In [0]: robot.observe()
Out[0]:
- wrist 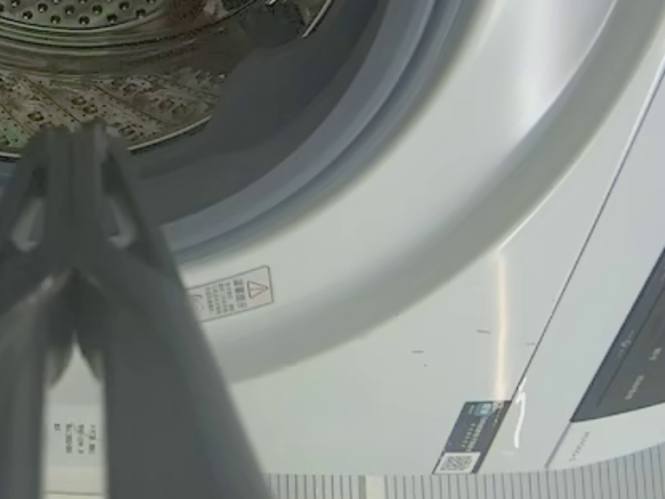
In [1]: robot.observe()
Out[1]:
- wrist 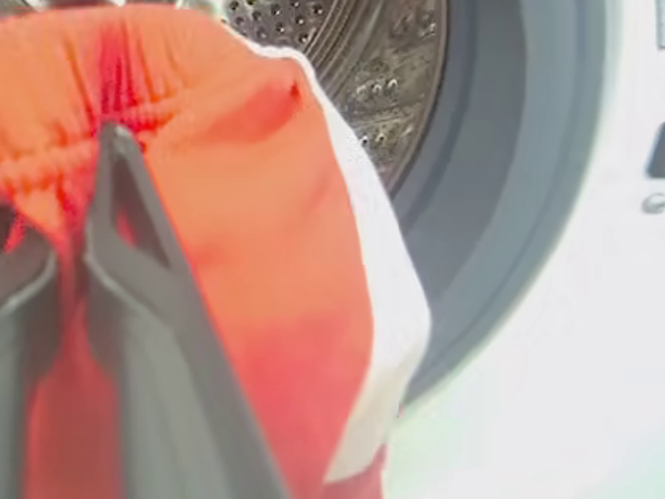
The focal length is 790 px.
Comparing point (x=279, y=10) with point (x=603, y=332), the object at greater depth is point (x=279, y=10).
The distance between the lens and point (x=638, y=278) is 36 centimeters.
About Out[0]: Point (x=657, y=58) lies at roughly 35 centimeters from the camera.
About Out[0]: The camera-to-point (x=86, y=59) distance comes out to 70 centimeters.
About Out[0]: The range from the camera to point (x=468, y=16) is 33 centimeters.
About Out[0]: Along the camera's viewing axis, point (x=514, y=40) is 34 centimeters out.
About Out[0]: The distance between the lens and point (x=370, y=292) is 42 centimeters.
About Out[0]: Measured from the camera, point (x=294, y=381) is 44 centimeters away.
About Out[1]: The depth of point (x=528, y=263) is 34 centimeters.
